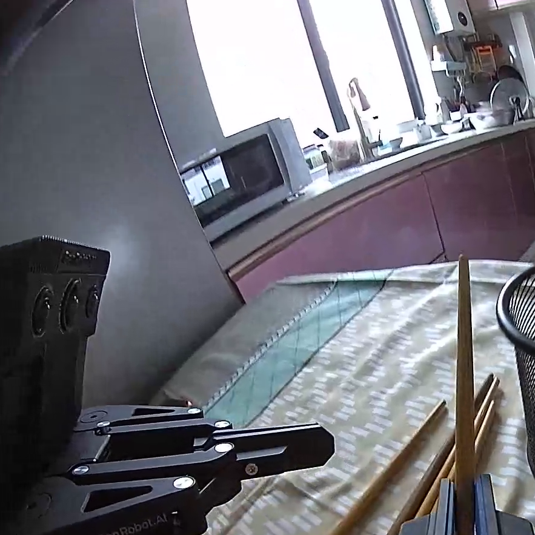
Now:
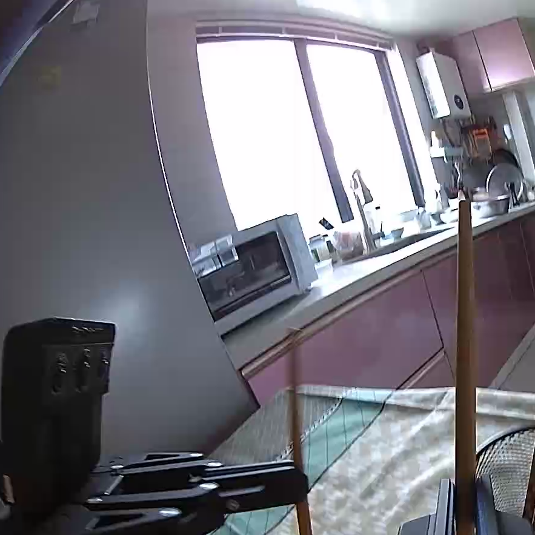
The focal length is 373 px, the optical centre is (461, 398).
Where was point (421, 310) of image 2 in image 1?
[421, 213]
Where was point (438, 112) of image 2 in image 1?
[440, 28]
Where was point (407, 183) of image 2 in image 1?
[406, 96]
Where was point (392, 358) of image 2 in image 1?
[391, 260]
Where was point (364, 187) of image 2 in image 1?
[361, 94]
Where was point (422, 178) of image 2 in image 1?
[422, 92]
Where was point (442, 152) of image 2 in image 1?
[444, 66]
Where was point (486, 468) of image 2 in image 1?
[525, 304]
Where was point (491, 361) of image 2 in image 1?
hidden
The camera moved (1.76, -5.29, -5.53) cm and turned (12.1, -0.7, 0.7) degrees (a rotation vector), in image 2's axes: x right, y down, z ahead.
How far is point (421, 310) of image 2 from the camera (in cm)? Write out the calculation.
Same point in image 1: (421, 213)
Lens distortion: too large to triangulate
Depth by eye ≈ 124.4 cm
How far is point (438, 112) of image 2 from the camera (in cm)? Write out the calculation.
Same point in image 1: (440, 28)
Lens distortion: too large to triangulate
Depth by eye ≈ 198.3 cm
